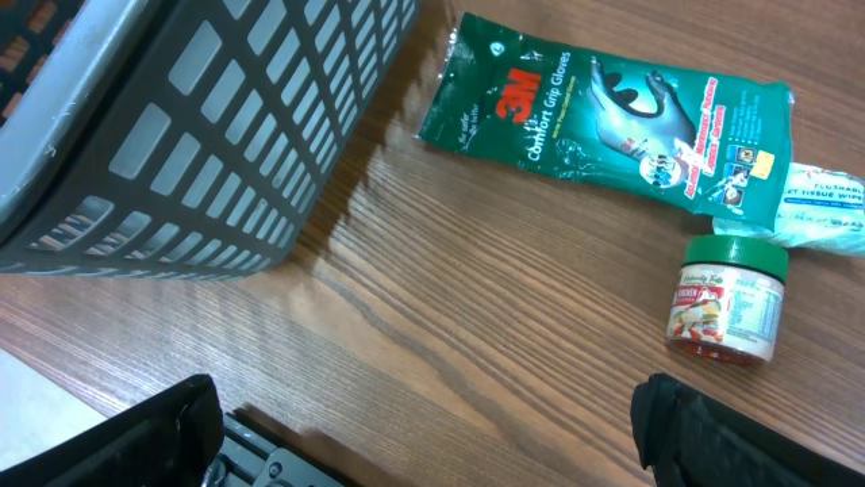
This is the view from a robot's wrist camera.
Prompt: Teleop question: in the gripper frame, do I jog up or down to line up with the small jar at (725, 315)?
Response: Move down.

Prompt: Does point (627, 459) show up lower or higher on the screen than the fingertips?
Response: In the photo, point (627, 459) appears lower than the fingertips.

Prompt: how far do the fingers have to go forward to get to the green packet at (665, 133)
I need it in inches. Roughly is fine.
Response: 12 in.

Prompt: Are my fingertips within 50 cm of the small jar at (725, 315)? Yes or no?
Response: yes

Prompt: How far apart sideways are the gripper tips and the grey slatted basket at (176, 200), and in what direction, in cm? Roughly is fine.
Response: That's 11 cm left.

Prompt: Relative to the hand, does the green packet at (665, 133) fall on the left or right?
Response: That's right.

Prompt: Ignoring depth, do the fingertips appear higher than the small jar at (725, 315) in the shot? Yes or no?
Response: No.

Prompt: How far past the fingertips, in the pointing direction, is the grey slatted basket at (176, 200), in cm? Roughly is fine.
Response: 11 cm forward.

